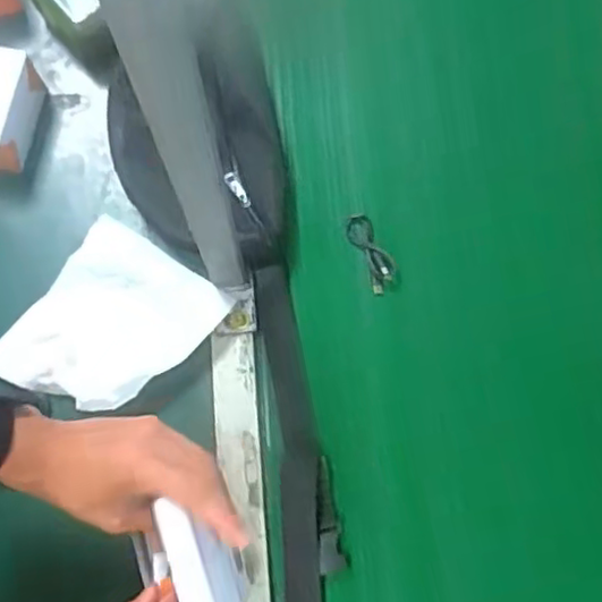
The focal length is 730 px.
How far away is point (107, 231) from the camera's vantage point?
696mm

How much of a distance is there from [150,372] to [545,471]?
1.530ft

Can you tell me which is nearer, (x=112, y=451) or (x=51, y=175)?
(x=112, y=451)

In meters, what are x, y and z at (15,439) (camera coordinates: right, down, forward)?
(-0.194, 0.094, 0.497)

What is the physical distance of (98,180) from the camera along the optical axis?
0.716 meters

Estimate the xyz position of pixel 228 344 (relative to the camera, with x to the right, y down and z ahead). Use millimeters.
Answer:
(-67, 40, 680)

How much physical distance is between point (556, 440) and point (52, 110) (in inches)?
25.30

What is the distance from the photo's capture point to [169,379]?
65.2cm

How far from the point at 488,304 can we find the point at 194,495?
1.513 ft

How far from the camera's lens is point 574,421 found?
0.827m

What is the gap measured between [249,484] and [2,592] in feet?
0.764

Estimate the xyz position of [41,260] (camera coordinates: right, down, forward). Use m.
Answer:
(-0.245, -0.038, 0.691)

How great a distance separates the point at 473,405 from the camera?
844mm

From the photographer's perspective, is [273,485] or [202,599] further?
[273,485]

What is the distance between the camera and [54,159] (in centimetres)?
71.9

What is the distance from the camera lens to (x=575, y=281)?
80.5 centimetres

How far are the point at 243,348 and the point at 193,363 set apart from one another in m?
0.052

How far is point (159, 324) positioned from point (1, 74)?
10.78 inches

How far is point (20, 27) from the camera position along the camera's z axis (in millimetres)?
744

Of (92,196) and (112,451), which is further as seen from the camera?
(92,196)

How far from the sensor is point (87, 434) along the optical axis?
51.3 centimetres
